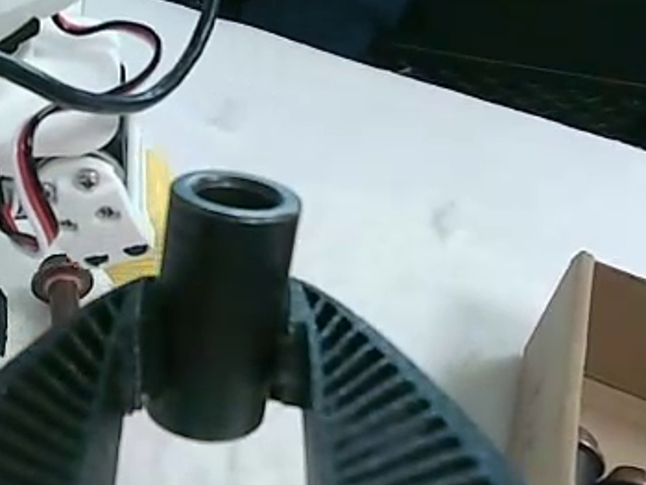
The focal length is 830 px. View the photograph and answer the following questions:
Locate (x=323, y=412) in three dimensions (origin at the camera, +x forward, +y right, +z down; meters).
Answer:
(0.101, 0.000, 0.020)

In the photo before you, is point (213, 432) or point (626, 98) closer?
point (213, 432)

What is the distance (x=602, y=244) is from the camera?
0.39 metres

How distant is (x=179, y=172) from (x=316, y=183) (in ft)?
0.20

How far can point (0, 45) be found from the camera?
161 mm

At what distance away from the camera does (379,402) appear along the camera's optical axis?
0.10m

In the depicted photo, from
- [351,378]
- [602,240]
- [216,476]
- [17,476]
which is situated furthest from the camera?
[602,240]

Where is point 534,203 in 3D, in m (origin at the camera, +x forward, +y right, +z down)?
(0.401, 0.099, -0.019)

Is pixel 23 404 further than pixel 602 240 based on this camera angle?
No

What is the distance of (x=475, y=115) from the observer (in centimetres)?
45.6

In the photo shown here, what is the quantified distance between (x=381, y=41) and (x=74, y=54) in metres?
0.37

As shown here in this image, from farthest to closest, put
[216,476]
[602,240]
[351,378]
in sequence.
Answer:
[602,240], [216,476], [351,378]

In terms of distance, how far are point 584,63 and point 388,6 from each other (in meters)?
0.20

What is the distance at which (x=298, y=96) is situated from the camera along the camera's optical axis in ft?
1.41

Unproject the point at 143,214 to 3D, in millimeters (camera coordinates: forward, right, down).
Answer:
(203, -44, -7)

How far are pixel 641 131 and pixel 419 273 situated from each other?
1.321 ft

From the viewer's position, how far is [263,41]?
0.47 metres

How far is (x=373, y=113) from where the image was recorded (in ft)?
1.43

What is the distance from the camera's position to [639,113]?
66.4 cm

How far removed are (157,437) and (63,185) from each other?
0.10 meters

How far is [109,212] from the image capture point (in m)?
0.20

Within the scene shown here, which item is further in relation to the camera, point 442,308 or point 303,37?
point 303,37

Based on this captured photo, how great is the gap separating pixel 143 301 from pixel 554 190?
325 mm
